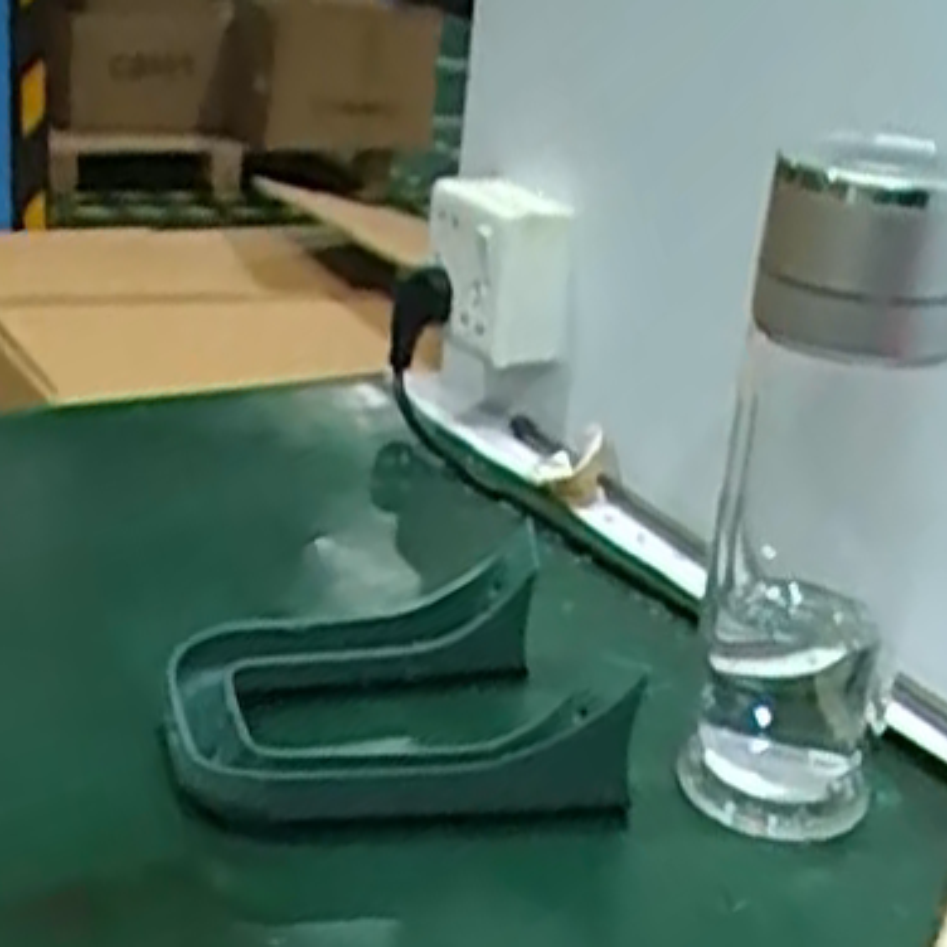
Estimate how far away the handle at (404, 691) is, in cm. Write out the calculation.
Edges: (165, 700), (648, 679)
Real size ≈ 17.9 cm
Size in pixels = √((648 − 165)² + (700 − 679)²) = 483 px
Focal length ≈ 1640 px
Depth = focal length × real size ÷ size in pixels = 1640 × 17.9 ÷ 483 = 60.8 cm
